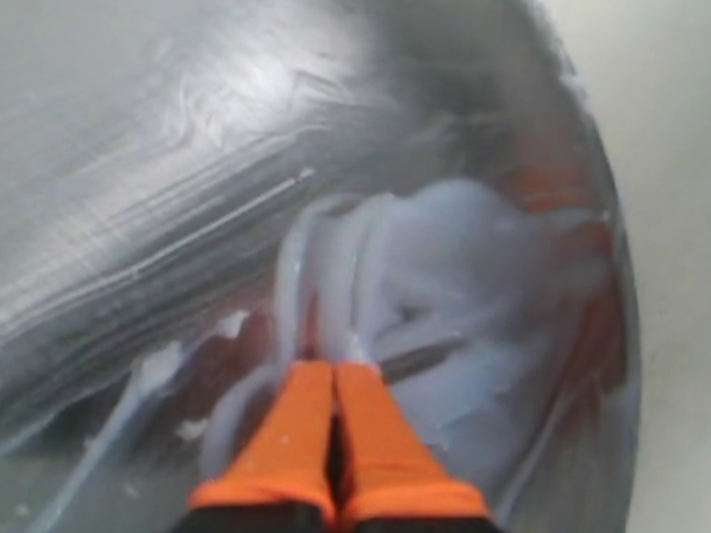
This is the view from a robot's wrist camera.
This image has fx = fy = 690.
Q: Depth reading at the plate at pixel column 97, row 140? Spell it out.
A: eleven centimetres
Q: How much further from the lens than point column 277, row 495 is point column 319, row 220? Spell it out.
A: four centimetres
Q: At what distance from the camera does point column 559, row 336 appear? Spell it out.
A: thirteen centimetres
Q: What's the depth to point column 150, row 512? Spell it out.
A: twelve centimetres
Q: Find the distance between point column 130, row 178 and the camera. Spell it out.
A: eleven centimetres
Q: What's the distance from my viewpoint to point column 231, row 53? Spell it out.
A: eleven centimetres
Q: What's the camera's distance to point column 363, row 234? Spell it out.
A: twelve centimetres
